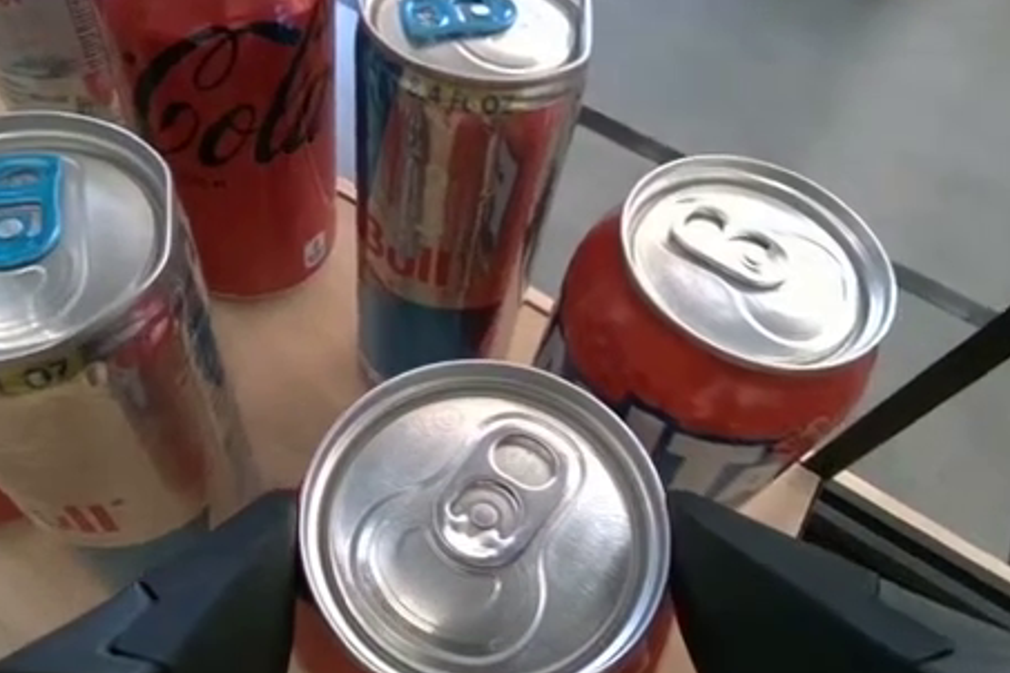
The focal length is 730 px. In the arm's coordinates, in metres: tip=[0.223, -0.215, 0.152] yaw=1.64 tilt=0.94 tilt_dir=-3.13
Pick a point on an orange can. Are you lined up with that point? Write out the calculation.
Orange can: at (482, 549)
Going straight down, the gripper lands at: (499, 520)
Gap right in the picture ≈ -0.003 m
Gap up in the picture ≈ -0.007 m
Picture right, in the arm's axes = (cos(yaw), sin(yaw)) = (cos(1.64), sin(1.64)) = (-0.069, 0.998)
Picture up, in the arm's axes = (-sin(yaw), cos(yaw)) = (-0.998, -0.069)
Move = gap right * picture right + gap up * picture up = -0.003 * (-0.069, 0.998) + (-0.007) * (-0.998, -0.069) = (0.007, -0.003) m
Target = tip + move = (0.223, -0.215) + (0.007, -0.003) = (0.230, -0.218) m
Length of the move = sqrt(0.007^2 + (-0.003)^2) = 0.008 m
Lined up (within 0.02 m)? 0.008 < 0.02, so yes
